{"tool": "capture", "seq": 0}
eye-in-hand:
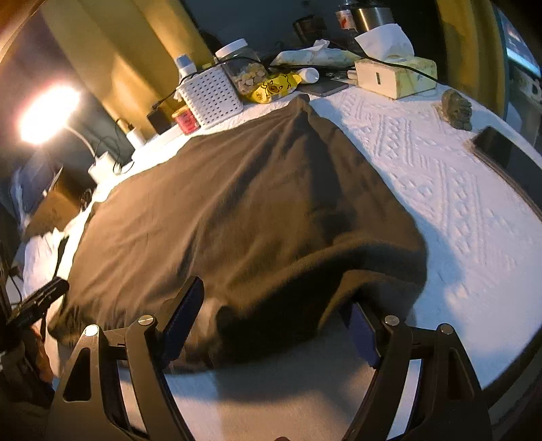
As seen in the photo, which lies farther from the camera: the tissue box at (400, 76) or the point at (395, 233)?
The tissue box at (400, 76)
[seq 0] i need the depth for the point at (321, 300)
4.2 inches
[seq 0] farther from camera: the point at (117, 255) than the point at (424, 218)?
Yes
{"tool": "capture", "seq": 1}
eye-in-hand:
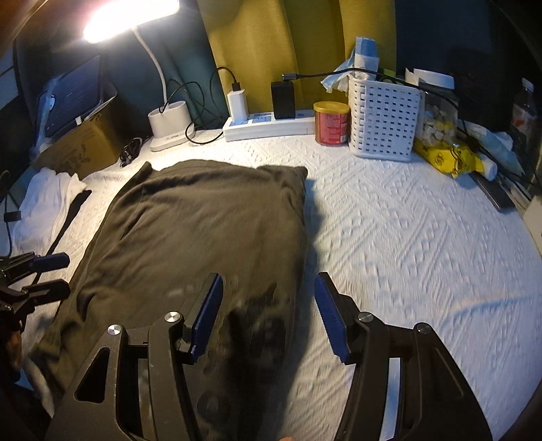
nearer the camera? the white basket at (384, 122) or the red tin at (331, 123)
The white basket
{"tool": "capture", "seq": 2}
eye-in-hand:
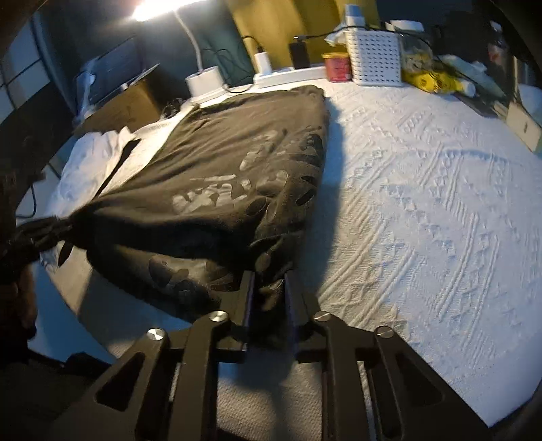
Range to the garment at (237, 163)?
7.0 inches
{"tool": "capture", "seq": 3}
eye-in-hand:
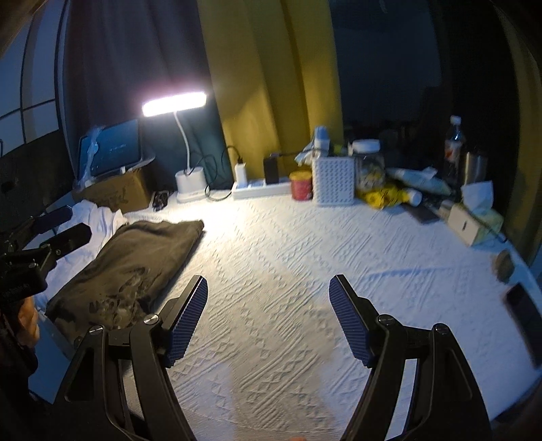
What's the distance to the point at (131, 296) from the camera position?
10.0 inches
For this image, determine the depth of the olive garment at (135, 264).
12.8 inches
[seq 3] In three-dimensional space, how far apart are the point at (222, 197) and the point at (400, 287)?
19.3 inches
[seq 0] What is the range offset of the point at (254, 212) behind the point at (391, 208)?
1.4 inches
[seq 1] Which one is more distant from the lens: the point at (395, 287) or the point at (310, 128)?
The point at (310, 128)
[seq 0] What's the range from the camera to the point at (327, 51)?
11.2 inches
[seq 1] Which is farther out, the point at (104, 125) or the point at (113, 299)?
The point at (104, 125)
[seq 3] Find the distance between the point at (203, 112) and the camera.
19.7 inches
